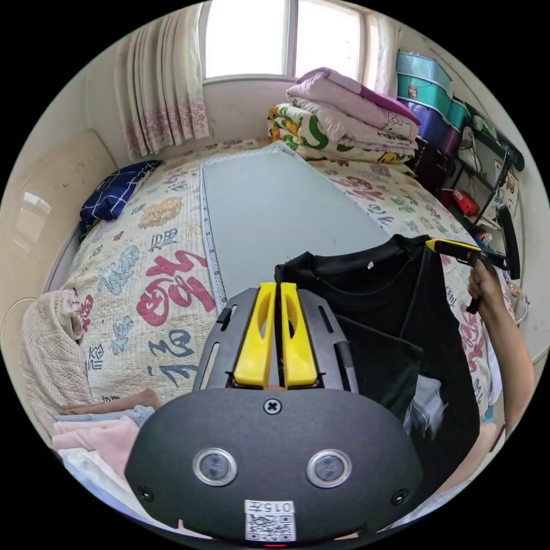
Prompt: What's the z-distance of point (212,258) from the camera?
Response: 38.1 cm.

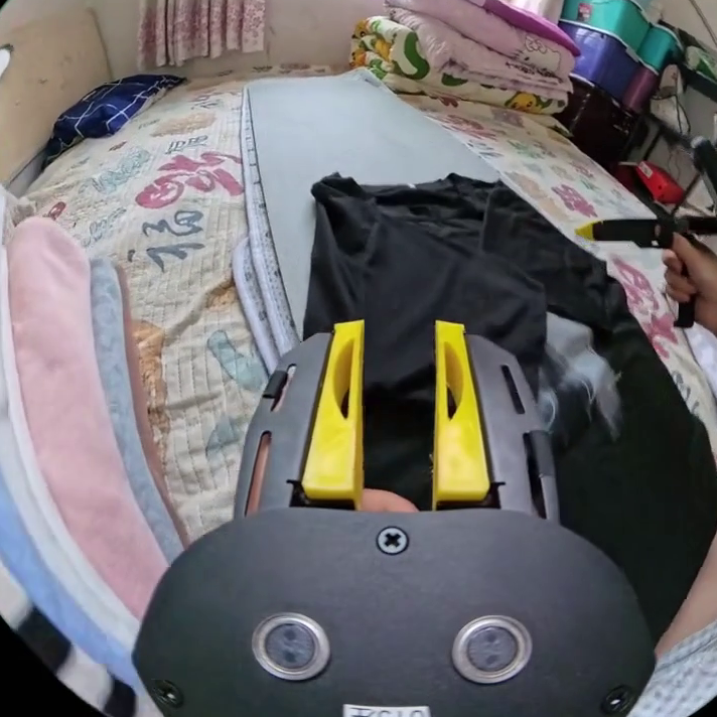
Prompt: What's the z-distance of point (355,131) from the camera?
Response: 51.8 cm.

